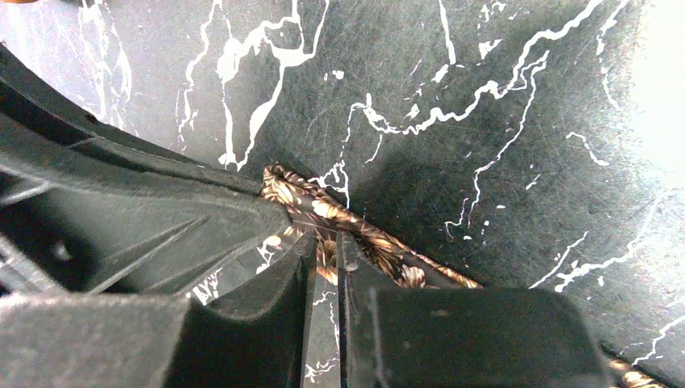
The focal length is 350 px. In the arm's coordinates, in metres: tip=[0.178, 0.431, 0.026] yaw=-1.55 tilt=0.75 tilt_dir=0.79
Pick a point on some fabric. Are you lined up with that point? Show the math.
Fabric: pixel (320, 214)
Going straight down, the gripper lands at: (336, 230)
Error right in the image ≈ -0.004 m
Error up in the image ≈ 0.009 m
Image right, in the arm's axes = (cos(yaw), sin(yaw)) = (cos(-1.55), sin(-1.55)) = (0.021, -1.000)
Image up, in the arm's axes = (-sin(yaw), cos(yaw)) = (1.000, 0.021)
Move = error right * image right + error up * image up = -0.004 * (0.021, -1.000) + 0.009 * (1.000, 0.021) = (0.009, 0.004) m
Target = tip + move = (0.178, 0.431) + (0.009, 0.004) = (0.187, 0.435) m
Length of the move = sqrt(0.009^2 + 0.004^2) = 0.010 m
Lined up (within 0.02 m)? 0.010 < 0.02, so yes
